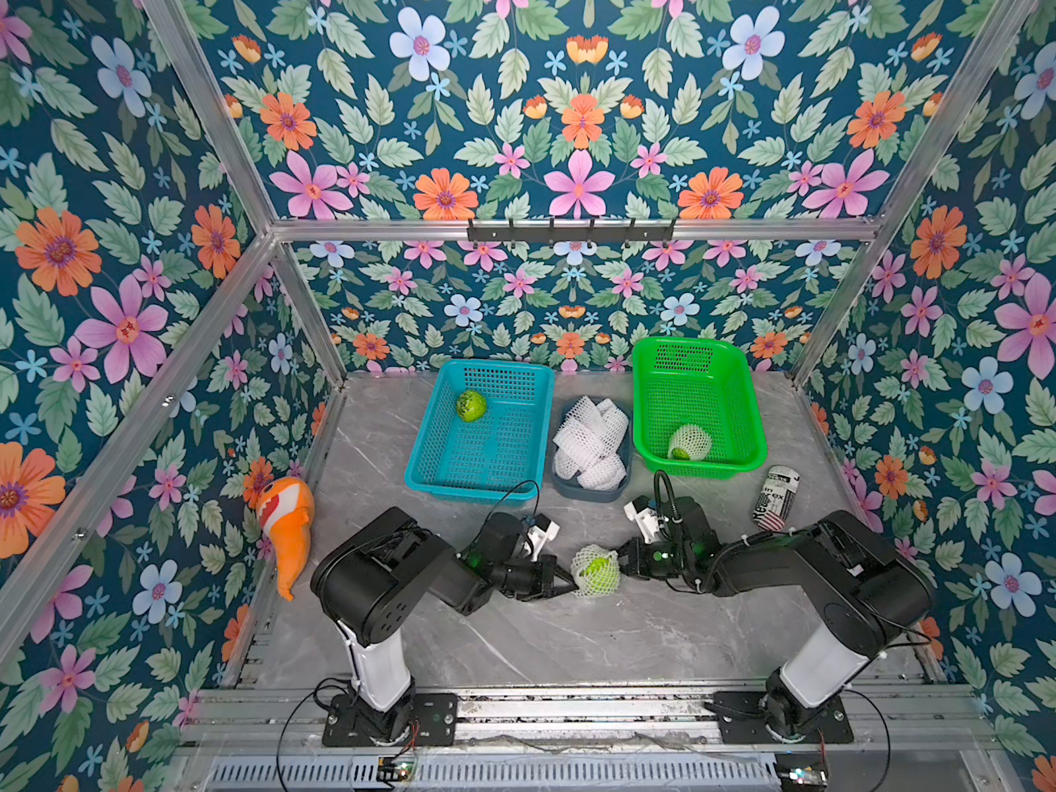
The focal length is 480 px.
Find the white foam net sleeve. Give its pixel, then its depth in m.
(697, 443), 0.999 m
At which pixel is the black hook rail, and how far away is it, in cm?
(511, 233), 94.5 cm
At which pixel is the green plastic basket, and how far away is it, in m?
(696, 412), 1.137 m
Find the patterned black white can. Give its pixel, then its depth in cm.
(779, 484), 99.0 cm
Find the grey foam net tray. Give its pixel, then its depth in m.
(624, 451), 1.053 m
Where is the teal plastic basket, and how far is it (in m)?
(503, 454), 1.066 m
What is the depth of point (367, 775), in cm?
71.2
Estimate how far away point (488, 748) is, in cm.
73.1
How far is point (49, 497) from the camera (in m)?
0.553
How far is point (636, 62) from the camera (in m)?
0.742
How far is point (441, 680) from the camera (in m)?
0.797
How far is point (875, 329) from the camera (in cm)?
99.7
